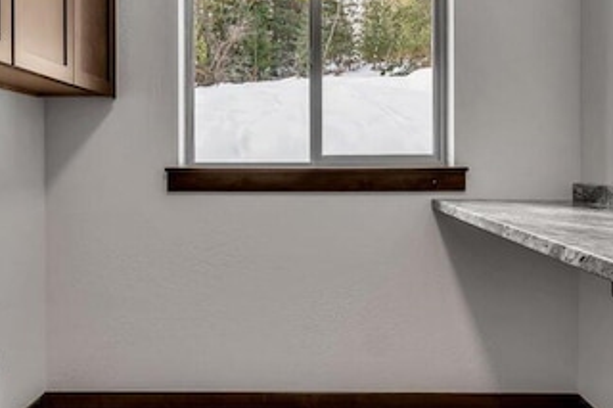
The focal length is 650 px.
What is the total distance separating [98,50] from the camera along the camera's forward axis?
251cm

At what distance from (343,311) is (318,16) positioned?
127 cm

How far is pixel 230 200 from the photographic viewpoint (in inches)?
107

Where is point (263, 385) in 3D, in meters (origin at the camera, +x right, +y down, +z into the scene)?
(-0.18, 0.76, 2.74)

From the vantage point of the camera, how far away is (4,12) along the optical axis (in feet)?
5.56

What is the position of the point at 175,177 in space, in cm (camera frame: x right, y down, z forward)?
(-54, -11, 269)

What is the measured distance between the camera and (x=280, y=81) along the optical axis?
111 inches

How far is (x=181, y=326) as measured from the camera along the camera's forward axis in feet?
8.99

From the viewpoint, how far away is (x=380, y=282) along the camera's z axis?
8.90ft

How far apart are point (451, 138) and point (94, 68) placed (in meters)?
1.47

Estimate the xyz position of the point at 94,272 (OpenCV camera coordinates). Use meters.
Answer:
(-0.88, 0.29, 2.74)

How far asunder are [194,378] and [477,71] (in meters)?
1.75

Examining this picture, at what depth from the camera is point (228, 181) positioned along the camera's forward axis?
2.69 meters

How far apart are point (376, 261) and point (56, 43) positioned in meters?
1.47

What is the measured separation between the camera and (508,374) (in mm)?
2725

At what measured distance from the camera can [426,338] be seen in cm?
271

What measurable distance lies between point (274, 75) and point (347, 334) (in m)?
1.15

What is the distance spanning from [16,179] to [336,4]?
1494 millimetres
